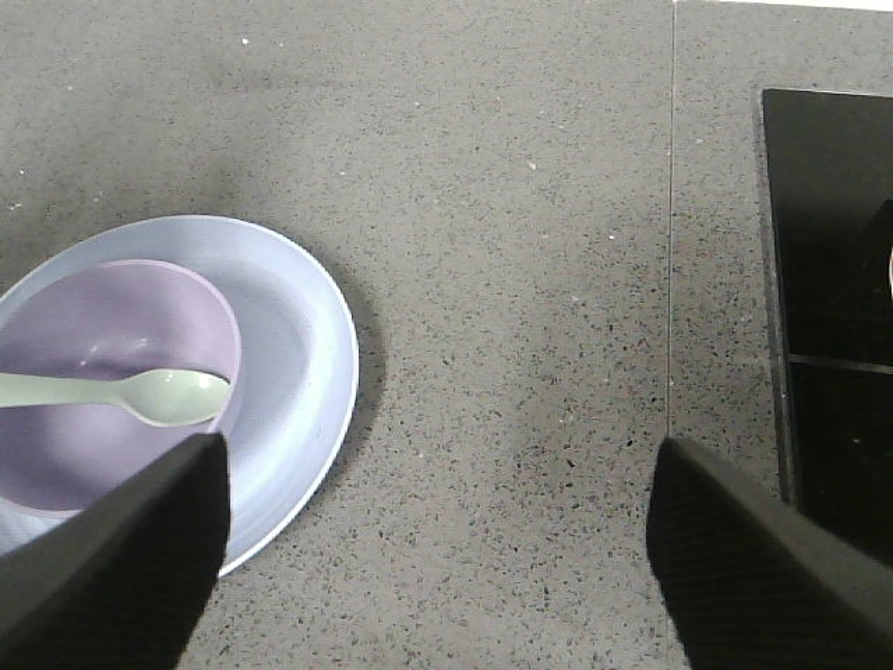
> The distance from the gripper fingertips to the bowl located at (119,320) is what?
Right now, the bowl located at (119,320) is 33.6 cm from the gripper tips.
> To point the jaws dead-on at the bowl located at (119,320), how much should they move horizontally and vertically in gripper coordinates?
To line the gripper up with the bowl located at (119,320) in its own frame, it should move 18.6 cm left and 7.4 cm down.
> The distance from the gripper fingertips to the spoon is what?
Right now, the spoon is 28.7 cm from the gripper tips.
